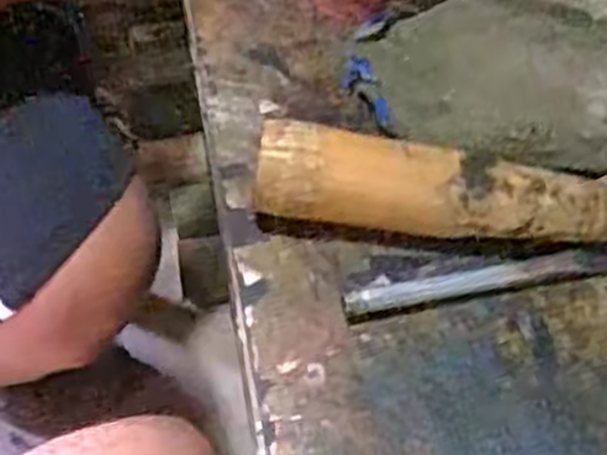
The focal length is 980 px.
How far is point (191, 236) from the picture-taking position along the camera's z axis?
1.095 m

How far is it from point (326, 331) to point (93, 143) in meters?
0.277

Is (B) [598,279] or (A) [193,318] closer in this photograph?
(B) [598,279]

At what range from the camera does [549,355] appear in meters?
0.507

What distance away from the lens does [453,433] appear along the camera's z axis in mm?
473

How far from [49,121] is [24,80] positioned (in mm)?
38

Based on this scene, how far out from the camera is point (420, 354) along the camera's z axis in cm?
49.6

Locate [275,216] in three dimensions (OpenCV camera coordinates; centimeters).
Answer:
(-1.5, -0.6, 54.3)

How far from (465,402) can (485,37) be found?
240 millimetres

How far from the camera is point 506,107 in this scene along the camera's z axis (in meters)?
0.576

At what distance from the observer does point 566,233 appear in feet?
1.728

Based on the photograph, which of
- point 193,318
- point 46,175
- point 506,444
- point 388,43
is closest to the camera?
point 506,444

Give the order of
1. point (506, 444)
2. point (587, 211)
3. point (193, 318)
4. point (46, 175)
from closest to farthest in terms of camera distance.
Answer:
point (506, 444) < point (587, 211) < point (46, 175) < point (193, 318)

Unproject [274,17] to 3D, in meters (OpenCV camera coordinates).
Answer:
(-0.018, -0.131, 0.621)

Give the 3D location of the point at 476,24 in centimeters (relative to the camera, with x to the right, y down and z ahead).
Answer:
(10.7, -12.6, 61.6)

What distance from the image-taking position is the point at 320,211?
519 mm

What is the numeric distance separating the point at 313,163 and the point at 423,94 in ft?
0.379

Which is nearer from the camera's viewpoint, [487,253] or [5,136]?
[487,253]

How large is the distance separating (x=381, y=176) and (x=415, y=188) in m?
0.018

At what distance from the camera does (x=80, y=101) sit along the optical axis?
0.672 m

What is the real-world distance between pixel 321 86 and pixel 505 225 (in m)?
0.155

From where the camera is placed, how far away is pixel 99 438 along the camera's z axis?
487 millimetres

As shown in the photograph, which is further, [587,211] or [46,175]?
[46,175]
